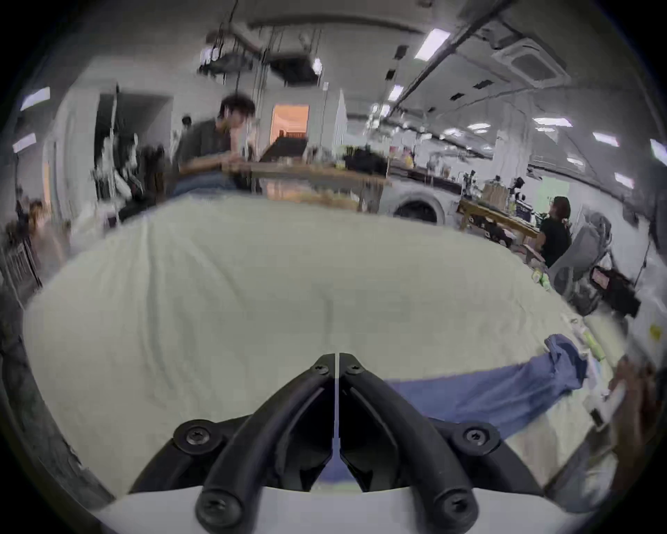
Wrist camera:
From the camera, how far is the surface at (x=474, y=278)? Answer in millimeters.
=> 501 mm
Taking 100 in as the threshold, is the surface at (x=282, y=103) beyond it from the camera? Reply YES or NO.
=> YES
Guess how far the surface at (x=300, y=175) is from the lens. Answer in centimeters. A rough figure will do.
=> 104 cm
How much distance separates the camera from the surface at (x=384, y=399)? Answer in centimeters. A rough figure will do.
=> 7 cm
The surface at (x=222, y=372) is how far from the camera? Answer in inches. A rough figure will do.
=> 7 in
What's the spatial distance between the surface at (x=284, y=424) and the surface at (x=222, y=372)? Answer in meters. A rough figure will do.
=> 0.19 m
